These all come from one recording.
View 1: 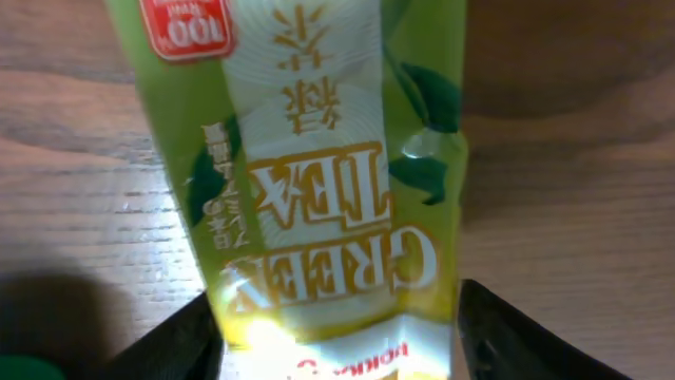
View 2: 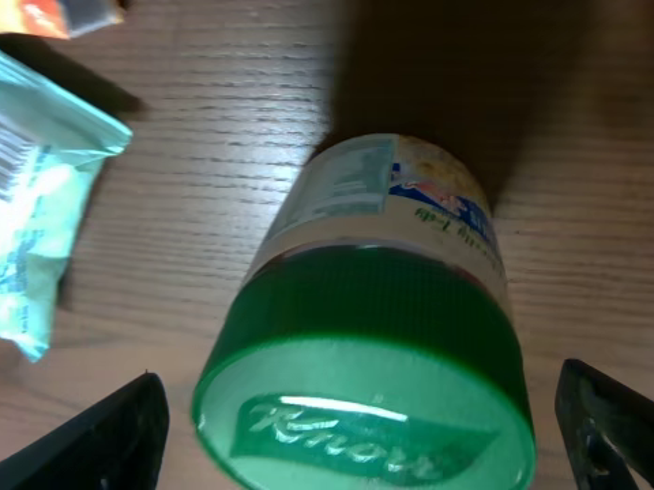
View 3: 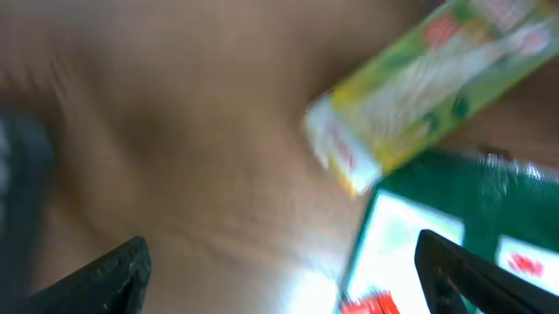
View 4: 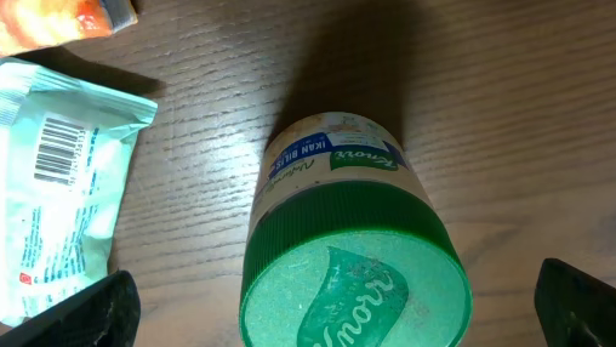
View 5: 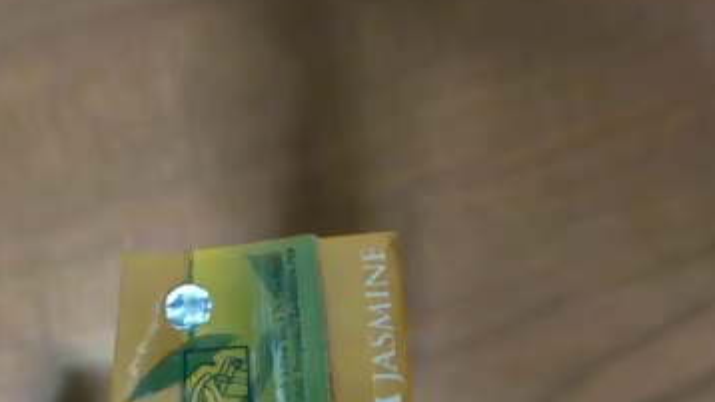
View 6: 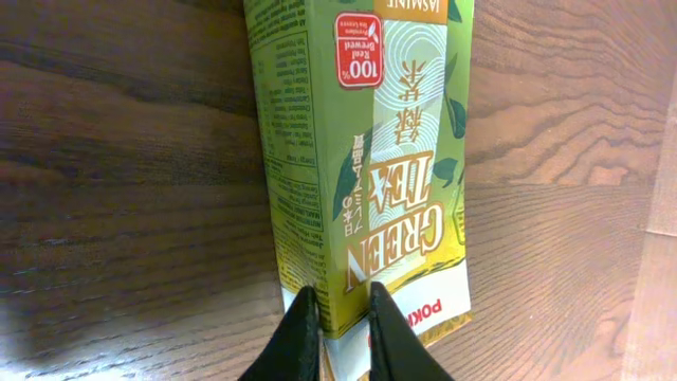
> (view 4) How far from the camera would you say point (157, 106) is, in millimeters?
156 millimetres
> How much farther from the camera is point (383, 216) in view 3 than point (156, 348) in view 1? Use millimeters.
126 millimetres
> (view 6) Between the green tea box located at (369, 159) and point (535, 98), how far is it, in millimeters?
177 millimetres
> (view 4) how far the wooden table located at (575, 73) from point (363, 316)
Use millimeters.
141 millimetres
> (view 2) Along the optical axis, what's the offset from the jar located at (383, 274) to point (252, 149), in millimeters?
66 millimetres
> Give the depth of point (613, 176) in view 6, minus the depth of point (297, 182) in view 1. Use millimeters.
277 millimetres
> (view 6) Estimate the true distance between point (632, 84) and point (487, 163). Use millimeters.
278 millimetres
